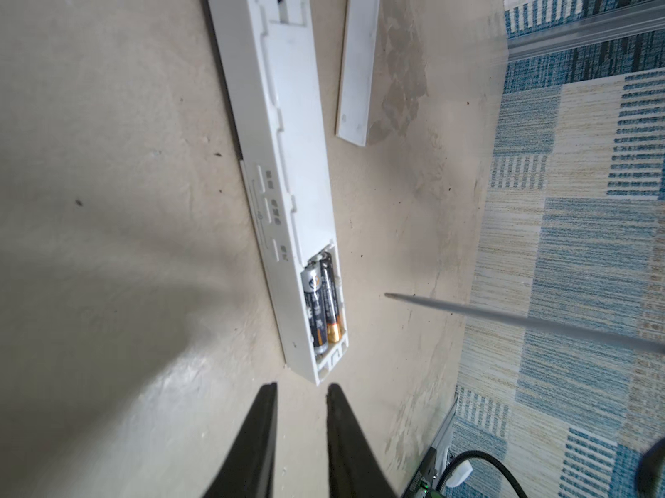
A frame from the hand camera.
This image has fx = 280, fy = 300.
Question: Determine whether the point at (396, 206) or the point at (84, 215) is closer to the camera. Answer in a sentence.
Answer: Of the point at (396, 206) and the point at (84, 215), the shallower in depth is the point at (84, 215).

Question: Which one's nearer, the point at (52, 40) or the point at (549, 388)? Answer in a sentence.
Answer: Comparing the point at (52, 40) and the point at (549, 388), the smaller distance from the camera belongs to the point at (52, 40).

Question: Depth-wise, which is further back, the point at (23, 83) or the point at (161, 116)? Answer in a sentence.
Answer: Of the point at (23, 83) and the point at (161, 116), the one with the larger depth is the point at (161, 116).

